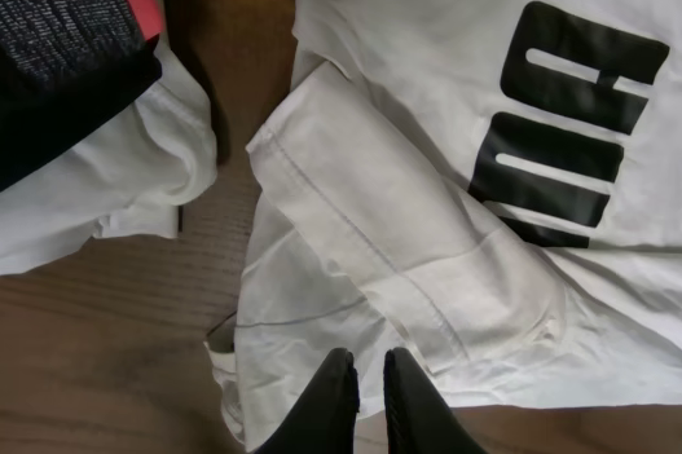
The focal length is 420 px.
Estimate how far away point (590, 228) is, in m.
0.252
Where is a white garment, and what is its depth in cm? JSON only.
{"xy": [106, 193], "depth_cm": 17.2}
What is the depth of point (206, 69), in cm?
20.8
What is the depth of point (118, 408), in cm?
25.5
